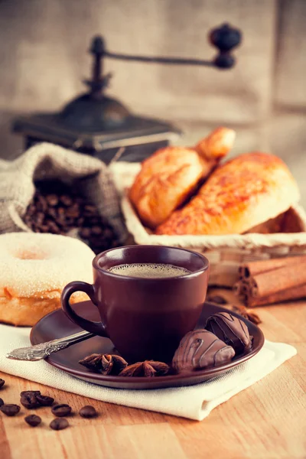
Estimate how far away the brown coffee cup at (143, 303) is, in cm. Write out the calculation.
Edge pixels: (61, 299), (205, 299)
True span across the view ≈ 9.3 cm
Apparent span = 205 - 61 = 144 px
Focal length ≈ 990 px
Depth = focal length × true span / apparent span = 990 × 9.3 / 144 = 63.9 cm
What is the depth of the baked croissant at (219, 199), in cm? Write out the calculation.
Edge pixels: (157, 234), (289, 169)
True span across the view ≈ 12.6 cm
Apparent span = √((289 - 157)² + (234 - 169)²) = 147 px
Depth = focal length × true span / apparent span = 990 × 12.6 / 147 = 84.9 cm
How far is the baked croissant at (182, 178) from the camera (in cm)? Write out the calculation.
Edge pixels: (141, 221), (232, 129)
True span across the view ≈ 12.0 cm
Apparent span = √((232 - 141)² + (221 - 129)²) = 129 px
Depth = focal length × true span / apparent span = 990 × 12.0 / 129 = 92.1 cm
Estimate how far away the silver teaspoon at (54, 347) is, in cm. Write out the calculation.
Edge pixels: (7, 358), (92, 335)
True span across the view ≈ 5.7 cm
Apparent span = √((92 - 7)² + (358 - 335)²) = 88 px
Depth = focal length × true span / apparent span = 990 × 5.7 / 88 = 64.1 cm
